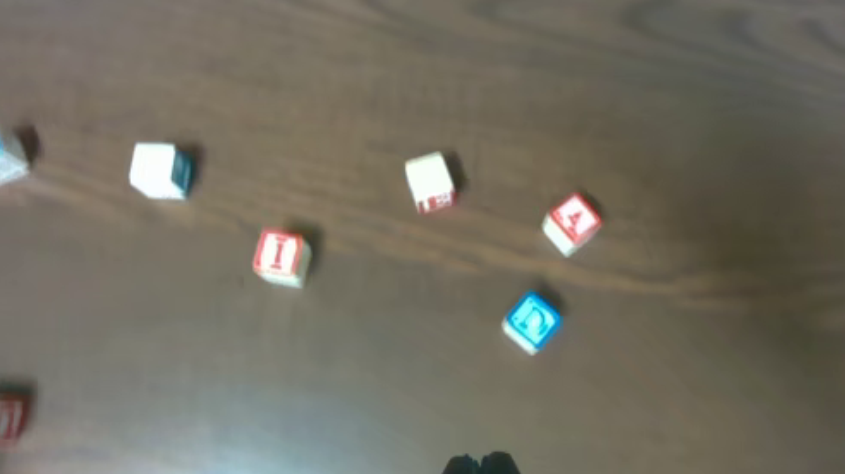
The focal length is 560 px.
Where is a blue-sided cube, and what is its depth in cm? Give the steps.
Location: (533, 322)
Opposite edges: (515, 342), (548, 304)
Size in the image = √((548 - 515)² + (342 - 304)²) = 50 px
True size ≈ 3.6 cm
Depth = focal length × true size / size in the image = 560 × 3.6 / 50 = 40.3 cm
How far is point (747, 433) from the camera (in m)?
0.419
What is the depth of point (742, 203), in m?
0.462
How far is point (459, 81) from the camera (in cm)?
47.8
